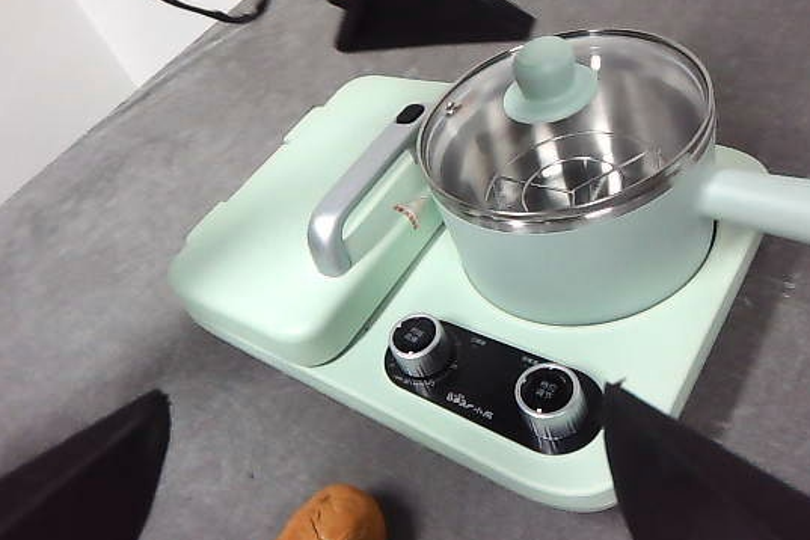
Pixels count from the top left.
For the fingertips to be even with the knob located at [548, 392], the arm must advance 19 cm.
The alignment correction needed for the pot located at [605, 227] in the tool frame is 11 cm right and 4 cm down.
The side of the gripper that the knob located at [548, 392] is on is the right.
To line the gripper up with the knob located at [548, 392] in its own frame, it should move 8 cm right and 12 cm down.
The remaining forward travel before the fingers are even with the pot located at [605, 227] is 21 cm.
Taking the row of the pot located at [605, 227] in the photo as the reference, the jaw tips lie below it.
